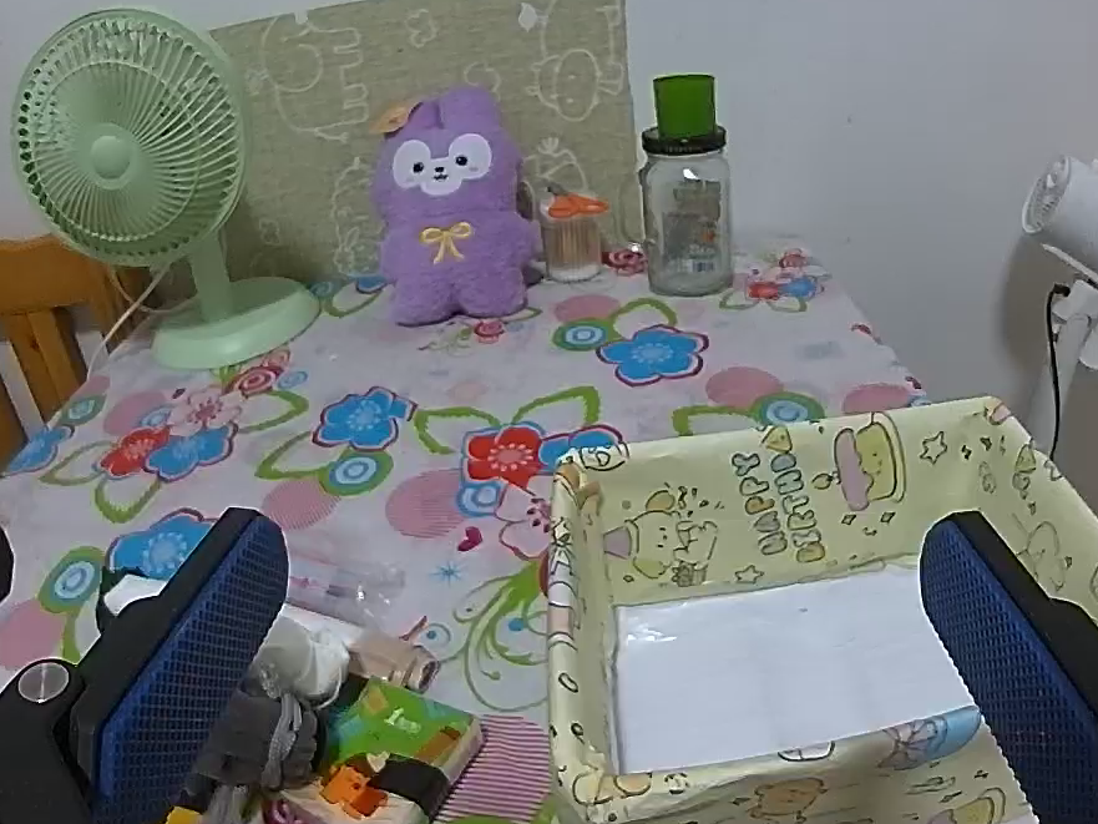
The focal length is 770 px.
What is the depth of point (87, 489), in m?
0.451
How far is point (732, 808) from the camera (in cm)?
17.1
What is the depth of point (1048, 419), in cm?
78.3
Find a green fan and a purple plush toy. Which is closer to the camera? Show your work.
Green fan: at (126, 110), depth ≈ 48.6 cm
Purple plush toy: at (459, 246), depth ≈ 64.5 cm
Comparison: 48.6 < 64.5
Closer: green fan
